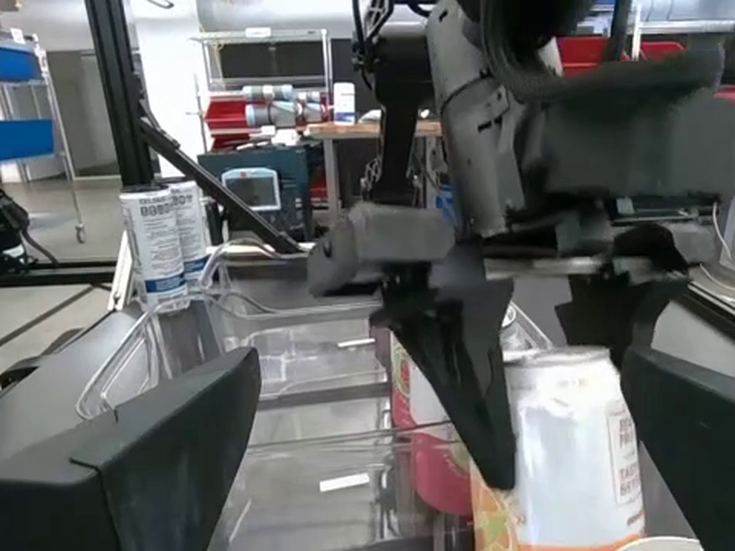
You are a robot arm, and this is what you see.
Operator: Give me the range from the camera to the silver cans seen at 161,242.
Options: 28 cm | 40 cm | 58 cm
Robot: 58 cm
Operator: Give me the range from the camera to the spot at pixel 207,452.
Options: 14 cm | 8 cm
Robot: 8 cm
Operator: Give me the range from the camera to the spot at pixel 54,58.
Options: 120 cm | 398 cm | 218 cm | 725 cm
Robot: 398 cm
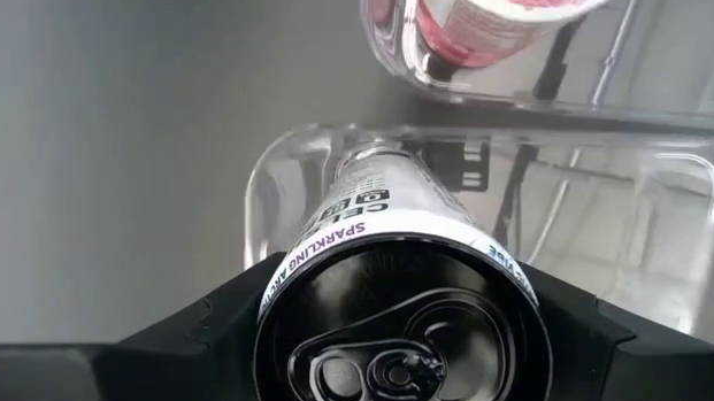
Operator: Give me the range from the camera to the spot at pixel 15,124.
Options: 17 cm | 27 cm
Robot: 27 cm
Operator: Give me the range from the camera to the spot at pixel 489,340.
Options: 14 cm | 2 cm | 8 cm | 4 cm
Robot: 8 cm
Operator: Give me the range from the camera to the silver can seen at 381,213.
Options: 9 cm | 32 cm | 16 cm
Robot: 9 cm
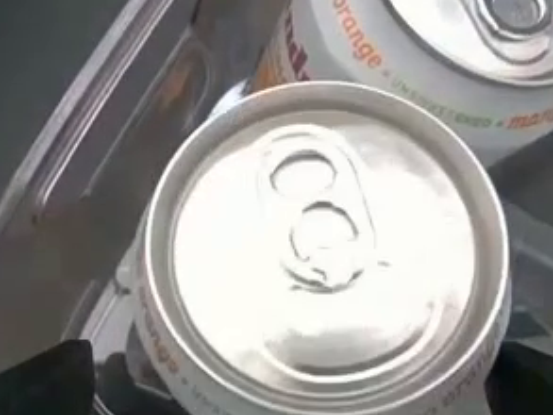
Operator: Give me the range from the camera to the orange can seen at 321,270.
Options: 14 cm | 7 cm | 20 cm | 10 cm
Robot: 10 cm
Operator: Give me the range from the camera to the spot at pixel 397,44.
Options: 12 cm | 22 cm
Robot: 12 cm
Operator: Give me the range from the camera to the spot at pixel 29,108.
Options: 39 cm | 23 cm
Robot: 23 cm
